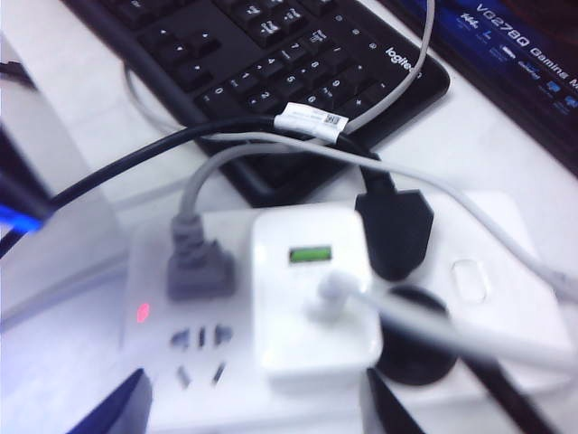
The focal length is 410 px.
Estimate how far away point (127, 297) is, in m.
0.174
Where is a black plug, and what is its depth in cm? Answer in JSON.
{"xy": [398, 217], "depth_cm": 17.4}
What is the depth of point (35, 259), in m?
0.268
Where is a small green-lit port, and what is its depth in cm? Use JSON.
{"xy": [305, 253], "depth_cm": 11.3}
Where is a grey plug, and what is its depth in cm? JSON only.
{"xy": [200, 273], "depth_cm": 16.3}
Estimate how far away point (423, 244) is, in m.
0.170
